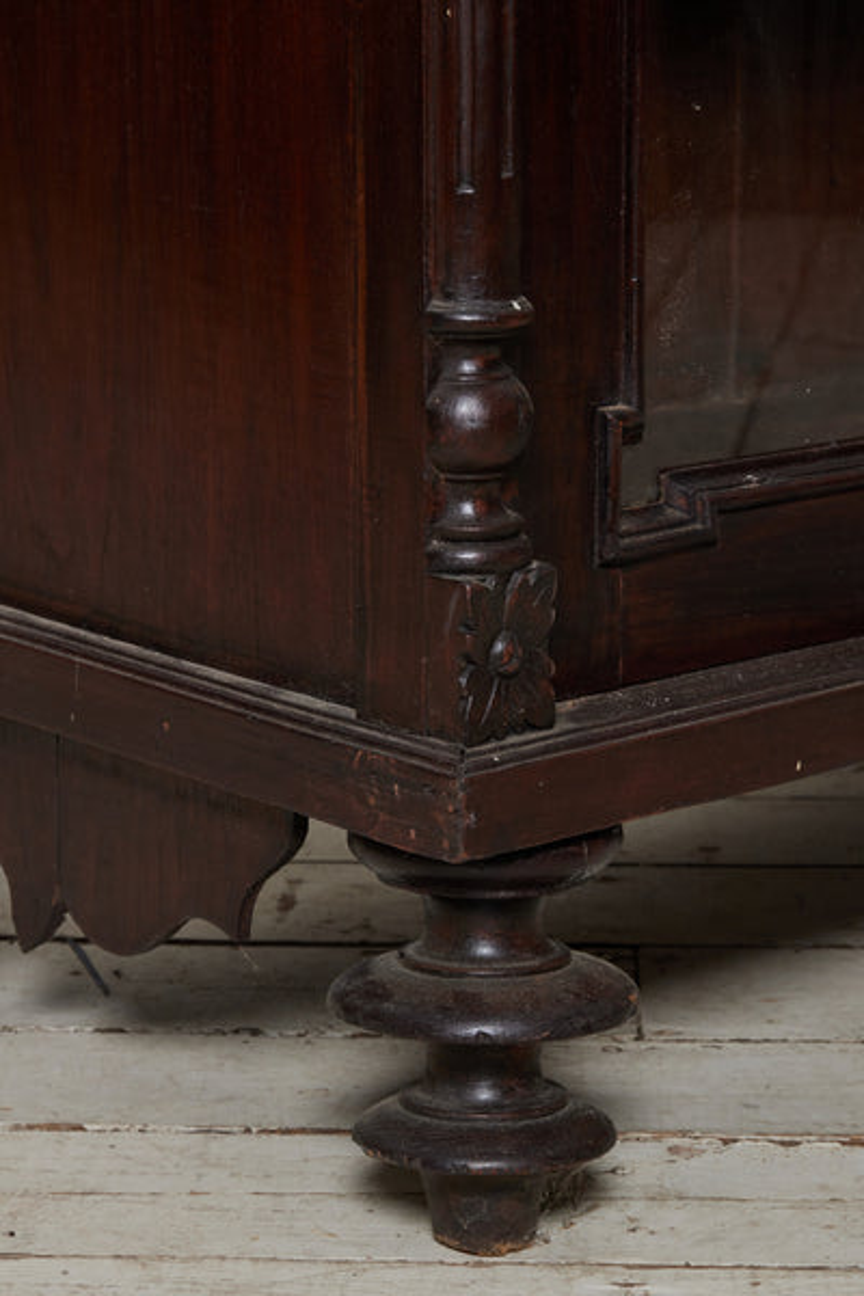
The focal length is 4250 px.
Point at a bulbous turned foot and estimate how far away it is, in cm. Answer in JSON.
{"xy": [487, 1037], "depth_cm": 166.8}
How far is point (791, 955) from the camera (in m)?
2.076
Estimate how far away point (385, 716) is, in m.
1.632
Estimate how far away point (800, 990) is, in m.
2.026
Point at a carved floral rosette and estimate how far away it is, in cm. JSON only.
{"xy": [508, 653], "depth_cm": 160.6}
